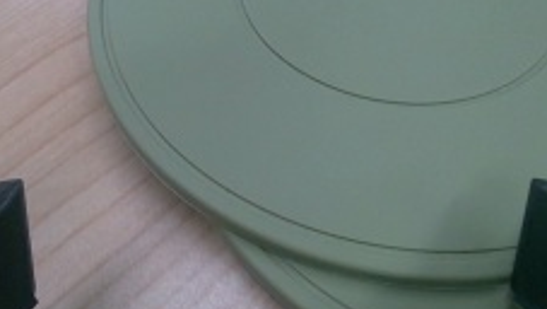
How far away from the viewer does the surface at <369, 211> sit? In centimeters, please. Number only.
11.0
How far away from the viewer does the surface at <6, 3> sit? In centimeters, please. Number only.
15.3
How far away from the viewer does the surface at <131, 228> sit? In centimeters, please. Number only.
11.7
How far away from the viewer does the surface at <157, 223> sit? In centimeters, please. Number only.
11.8
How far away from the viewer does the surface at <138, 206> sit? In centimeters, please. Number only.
12.0
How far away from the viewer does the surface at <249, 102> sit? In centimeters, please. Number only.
10.5
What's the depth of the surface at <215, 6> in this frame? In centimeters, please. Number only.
12.1
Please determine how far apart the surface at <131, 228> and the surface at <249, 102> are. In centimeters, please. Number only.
4.1
